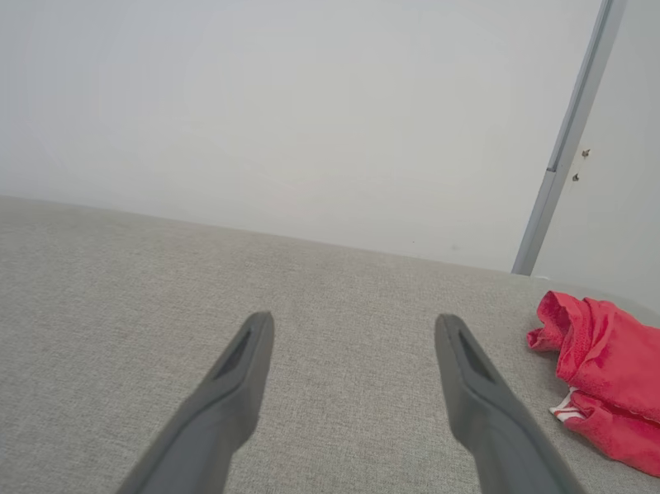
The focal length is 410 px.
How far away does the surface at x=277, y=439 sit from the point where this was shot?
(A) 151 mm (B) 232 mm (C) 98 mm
B

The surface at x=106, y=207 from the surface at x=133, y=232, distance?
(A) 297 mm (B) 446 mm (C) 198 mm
A

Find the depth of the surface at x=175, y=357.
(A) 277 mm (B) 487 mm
A

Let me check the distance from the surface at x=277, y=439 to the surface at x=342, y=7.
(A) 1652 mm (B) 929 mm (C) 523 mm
C

